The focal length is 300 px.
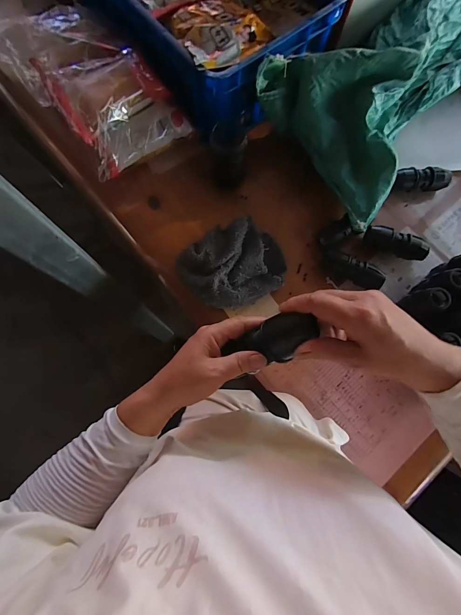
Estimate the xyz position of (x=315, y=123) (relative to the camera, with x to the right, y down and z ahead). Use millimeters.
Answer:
(156, -339, 559)

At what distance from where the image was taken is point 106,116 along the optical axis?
54.3 centimetres

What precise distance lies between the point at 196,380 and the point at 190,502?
0.100 metres

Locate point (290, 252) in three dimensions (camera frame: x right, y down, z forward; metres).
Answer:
(0.121, -0.109, 0.606)

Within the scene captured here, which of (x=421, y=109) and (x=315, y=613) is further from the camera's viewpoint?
(x=421, y=109)

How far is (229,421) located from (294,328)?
14.1 cm

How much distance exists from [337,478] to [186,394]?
15.4 centimetres

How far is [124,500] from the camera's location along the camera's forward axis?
0.818 ft

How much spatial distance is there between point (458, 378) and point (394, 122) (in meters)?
0.574

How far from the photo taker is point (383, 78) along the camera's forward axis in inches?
21.33

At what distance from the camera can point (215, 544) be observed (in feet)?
0.659

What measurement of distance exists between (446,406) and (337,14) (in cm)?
73.0

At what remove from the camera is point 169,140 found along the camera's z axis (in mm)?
609

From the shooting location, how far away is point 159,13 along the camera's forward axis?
0.546 metres

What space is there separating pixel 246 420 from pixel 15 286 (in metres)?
1.754

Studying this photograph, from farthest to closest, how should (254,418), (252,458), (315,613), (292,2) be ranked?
1. (292,2)
2. (254,418)
3. (252,458)
4. (315,613)

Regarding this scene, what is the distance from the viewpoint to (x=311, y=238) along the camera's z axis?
2.012ft

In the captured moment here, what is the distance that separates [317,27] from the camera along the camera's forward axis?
55.9 centimetres

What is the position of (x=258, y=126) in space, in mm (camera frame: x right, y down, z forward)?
(62, -395, 664)

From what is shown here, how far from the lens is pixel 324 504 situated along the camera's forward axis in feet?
0.793

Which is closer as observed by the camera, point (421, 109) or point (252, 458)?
point (252, 458)

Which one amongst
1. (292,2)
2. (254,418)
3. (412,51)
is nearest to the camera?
(254,418)
